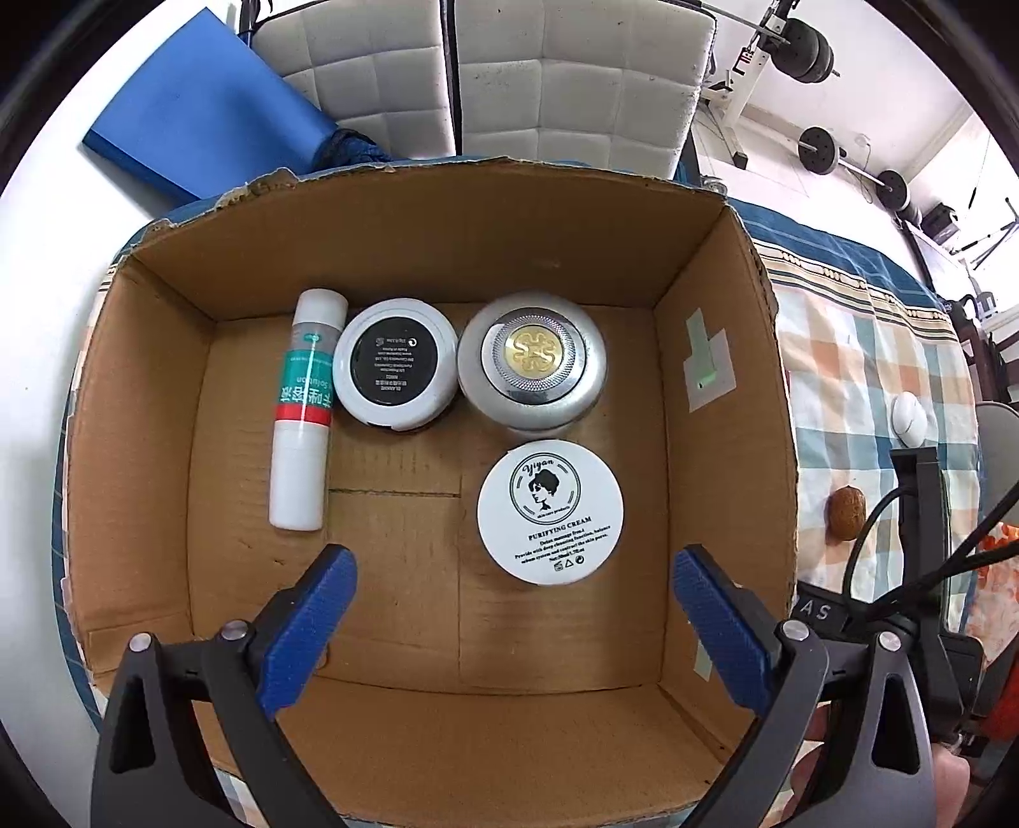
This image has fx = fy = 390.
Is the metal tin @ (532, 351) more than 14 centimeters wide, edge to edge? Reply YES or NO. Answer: NO
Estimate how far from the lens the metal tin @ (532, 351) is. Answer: 17.0 centimeters
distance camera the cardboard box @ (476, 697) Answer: 18.9 centimeters
